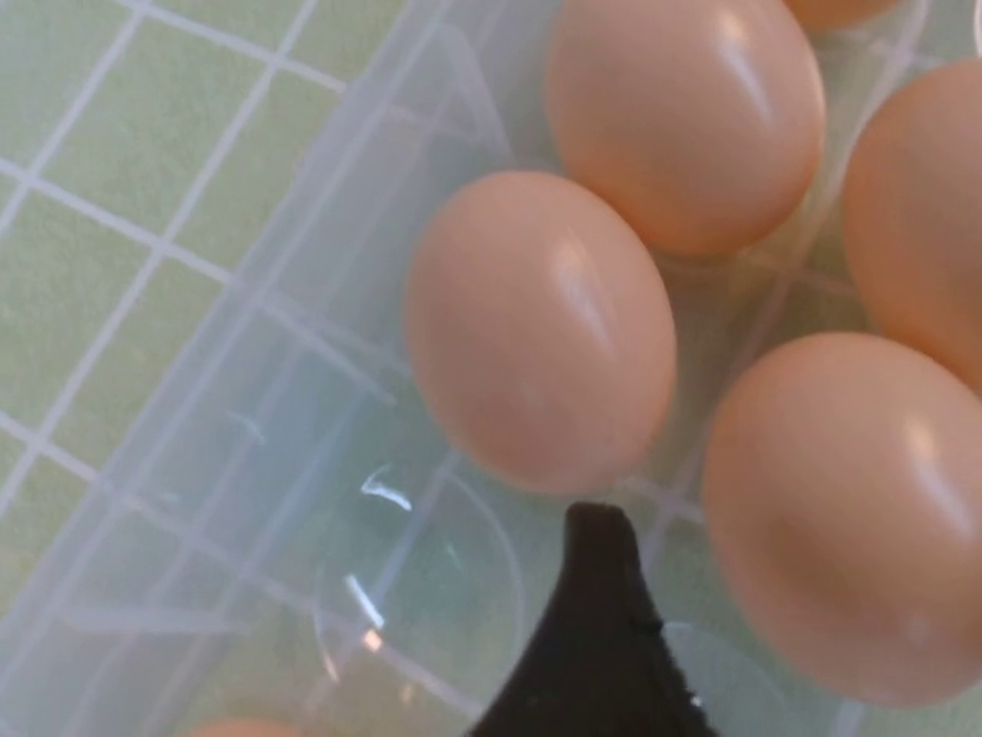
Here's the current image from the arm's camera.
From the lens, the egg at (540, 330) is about 5.3in away.
